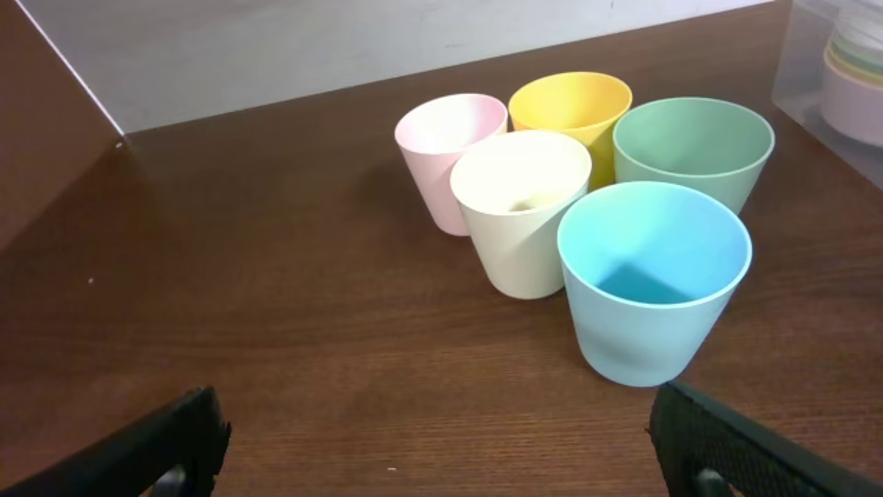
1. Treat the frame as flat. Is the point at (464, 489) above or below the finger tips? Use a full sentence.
In the frame, the point at (464, 489) is below the finger tips.
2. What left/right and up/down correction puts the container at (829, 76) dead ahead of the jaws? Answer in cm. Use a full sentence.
Aligning the claw with the container in the tool frame takes 26 cm right and 5 cm up.
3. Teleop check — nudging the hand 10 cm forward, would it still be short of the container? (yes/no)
Yes
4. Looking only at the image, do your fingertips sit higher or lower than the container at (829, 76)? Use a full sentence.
The fingertips are lower in the image.
